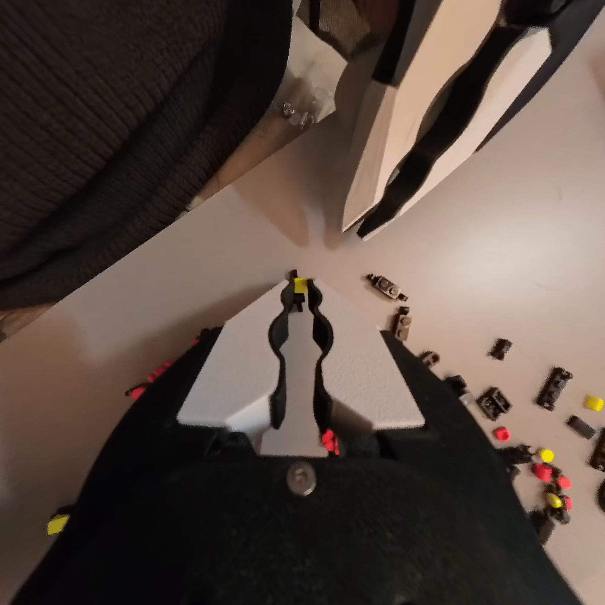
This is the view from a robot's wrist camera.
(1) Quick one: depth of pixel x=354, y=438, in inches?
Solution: 3
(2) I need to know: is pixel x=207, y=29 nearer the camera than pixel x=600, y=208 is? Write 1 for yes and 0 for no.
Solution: 1
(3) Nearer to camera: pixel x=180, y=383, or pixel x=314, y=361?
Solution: pixel x=180, y=383
